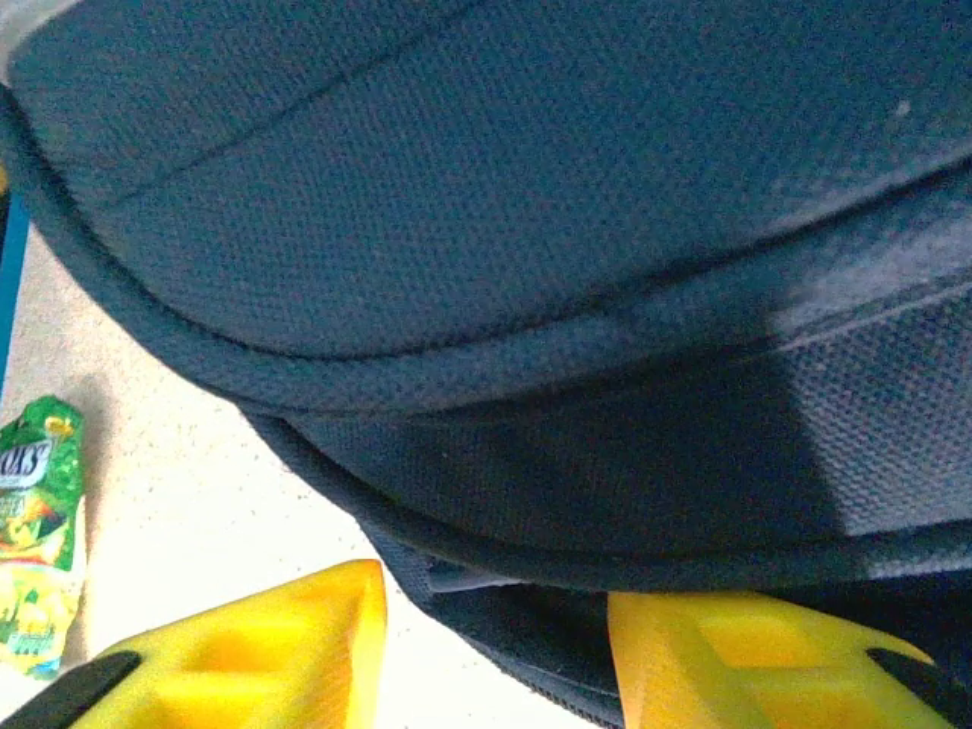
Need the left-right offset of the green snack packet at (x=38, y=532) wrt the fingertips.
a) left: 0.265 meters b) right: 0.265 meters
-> a)
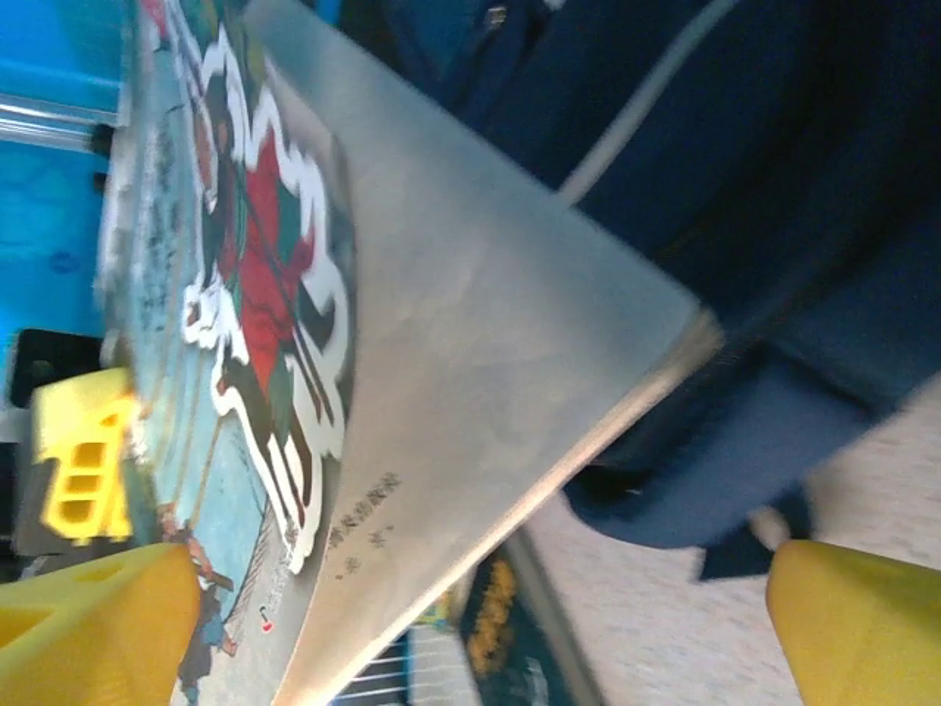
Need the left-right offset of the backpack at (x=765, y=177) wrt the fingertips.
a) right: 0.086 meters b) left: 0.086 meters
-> a)
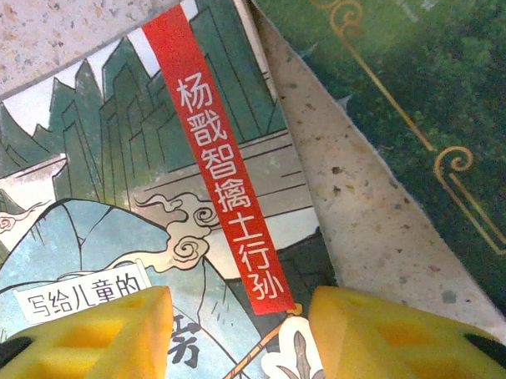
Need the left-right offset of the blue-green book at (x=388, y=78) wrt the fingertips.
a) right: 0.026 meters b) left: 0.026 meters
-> a)
